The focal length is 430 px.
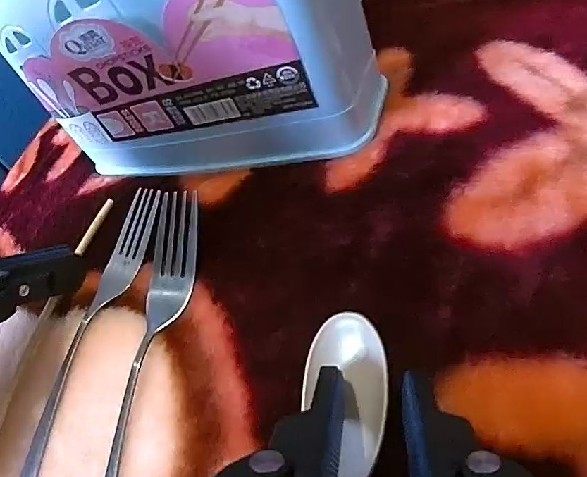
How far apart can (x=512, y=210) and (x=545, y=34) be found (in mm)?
132

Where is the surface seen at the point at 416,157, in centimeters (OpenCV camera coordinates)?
(5.0, -3.4, 17.1)

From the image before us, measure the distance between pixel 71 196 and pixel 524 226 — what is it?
10.25 inches

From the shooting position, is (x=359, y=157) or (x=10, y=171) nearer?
(x=359, y=157)

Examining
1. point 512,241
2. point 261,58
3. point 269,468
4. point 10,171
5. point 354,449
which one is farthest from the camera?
point 10,171

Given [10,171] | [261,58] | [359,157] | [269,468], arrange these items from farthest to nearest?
[10,171]
[359,157]
[261,58]
[269,468]

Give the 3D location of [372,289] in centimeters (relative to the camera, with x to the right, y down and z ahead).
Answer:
(2.6, 1.7, 14.0)

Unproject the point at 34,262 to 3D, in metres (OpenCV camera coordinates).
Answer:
(-0.125, 0.009, 0.181)

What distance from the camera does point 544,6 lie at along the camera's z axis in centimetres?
20.7

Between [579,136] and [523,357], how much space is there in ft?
0.337

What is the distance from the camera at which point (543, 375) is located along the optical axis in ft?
0.330

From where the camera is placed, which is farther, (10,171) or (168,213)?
(10,171)

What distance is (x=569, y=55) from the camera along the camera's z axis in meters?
0.176

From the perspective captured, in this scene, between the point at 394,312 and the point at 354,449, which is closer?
the point at 354,449

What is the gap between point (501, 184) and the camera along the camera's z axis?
0.482 ft

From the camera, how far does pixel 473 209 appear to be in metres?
0.145

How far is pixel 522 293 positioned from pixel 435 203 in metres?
0.049

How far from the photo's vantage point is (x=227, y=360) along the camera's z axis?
0.144 m

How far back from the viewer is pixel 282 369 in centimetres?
13.4

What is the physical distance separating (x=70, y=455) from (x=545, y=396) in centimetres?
17.7

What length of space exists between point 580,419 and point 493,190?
0.089 meters

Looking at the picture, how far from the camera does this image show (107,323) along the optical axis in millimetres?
176

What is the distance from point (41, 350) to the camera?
187 mm
